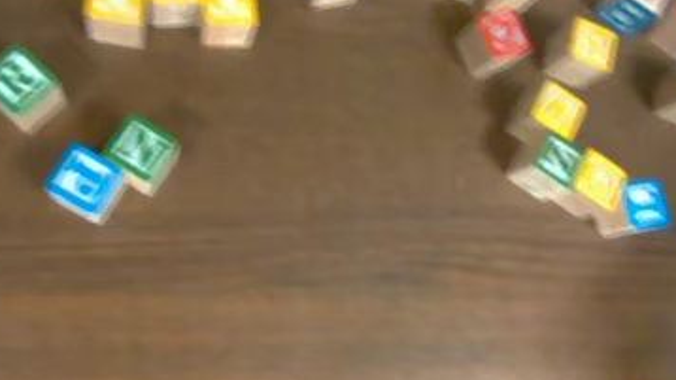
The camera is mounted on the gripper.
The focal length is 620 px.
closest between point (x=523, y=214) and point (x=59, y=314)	point (x=59, y=314)
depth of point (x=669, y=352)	0.440 m
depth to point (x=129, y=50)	0.373 m
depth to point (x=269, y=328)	0.359 m
